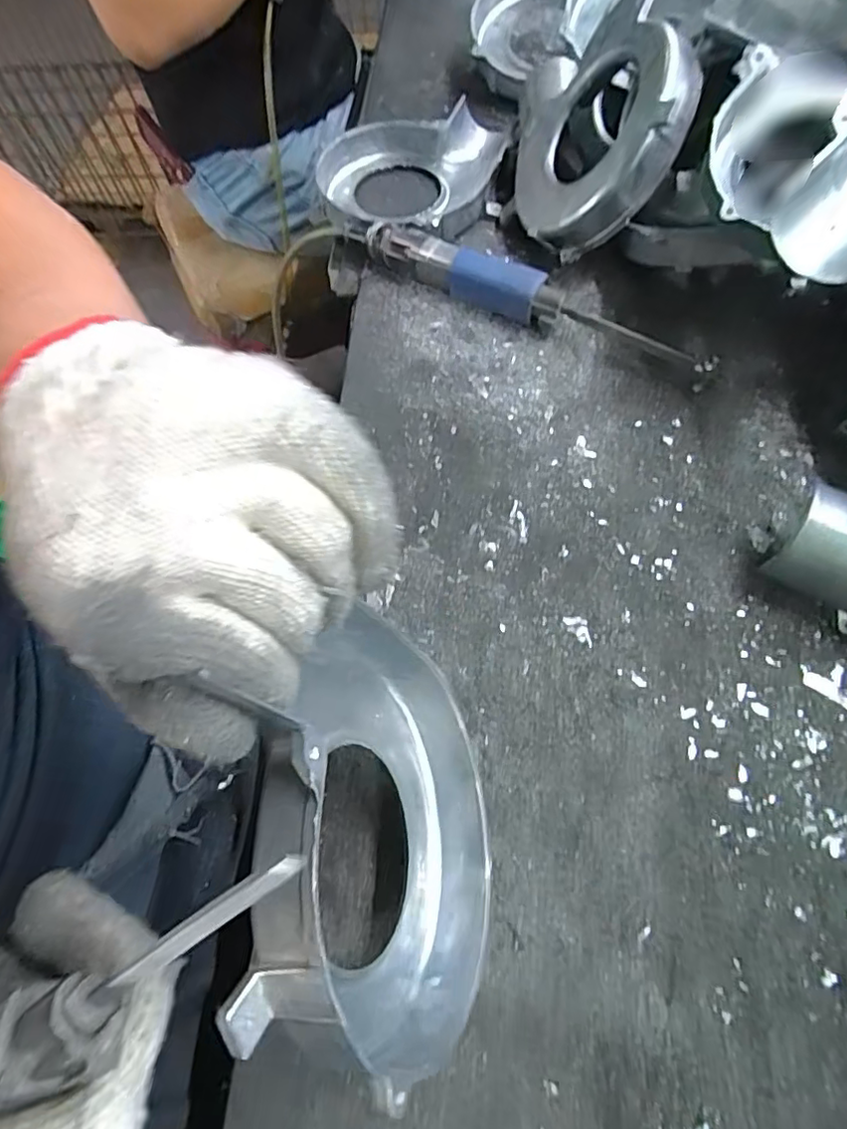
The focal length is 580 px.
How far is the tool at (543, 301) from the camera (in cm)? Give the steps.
Edges: (364, 236), (699, 365)
Physical size across the view ≈ 27.2 cm
Apparent size = √((699 - 364)² + (365 - 236)²) = 359 px
Depth = focal length × physical size / apparent size = 580 × 27.2 / 359 = 43.9 cm
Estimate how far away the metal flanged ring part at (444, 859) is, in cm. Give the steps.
Edges: (393, 626), (315, 1057)
Physical size across the view ≈ 17.7 cm
Apparent size = √((393 - 315)² + (1057 - 626)²) = 438 px
Depth = focal length × physical size / apparent size = 580 × 17.7 / 438 = 23.4 cm
